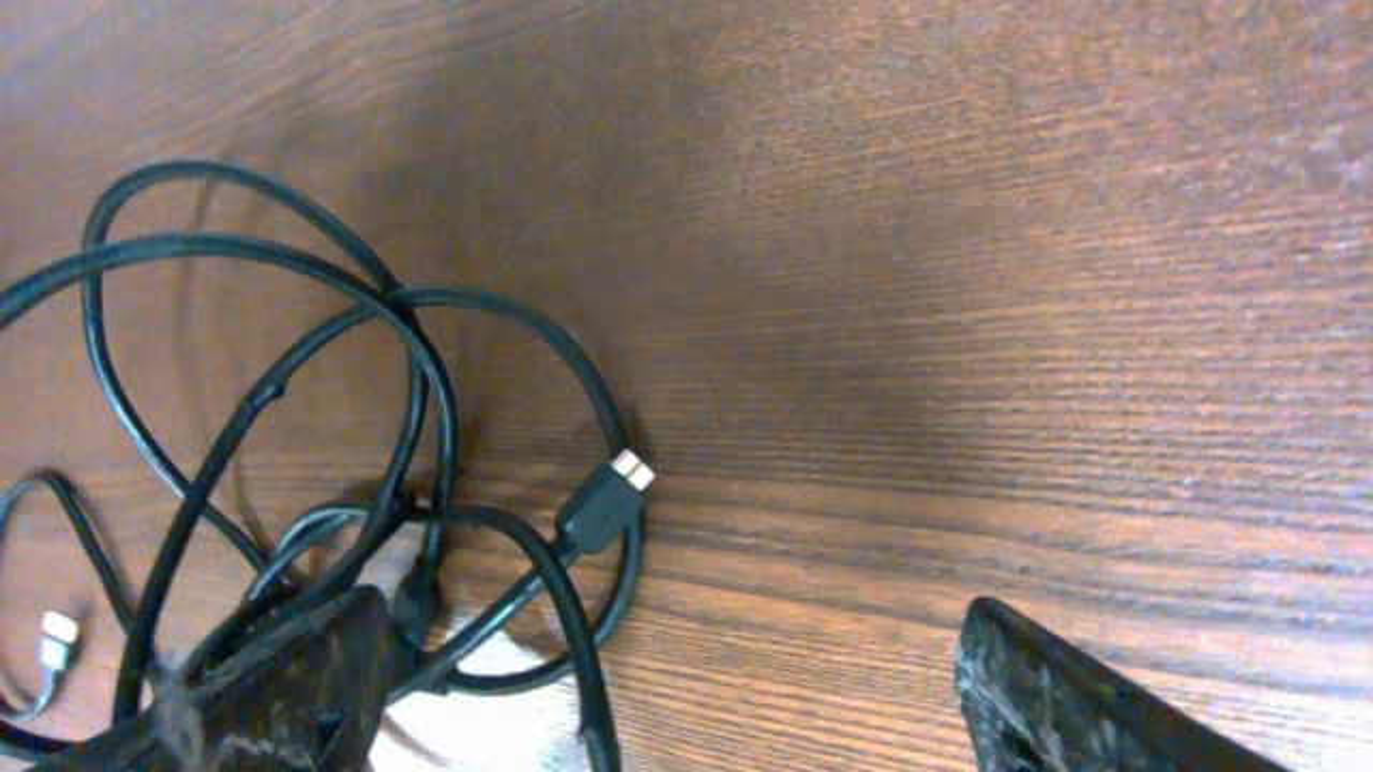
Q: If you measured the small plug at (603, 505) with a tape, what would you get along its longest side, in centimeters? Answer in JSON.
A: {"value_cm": 2.8}
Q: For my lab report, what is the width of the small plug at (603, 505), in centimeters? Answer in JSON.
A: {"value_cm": 1.6}
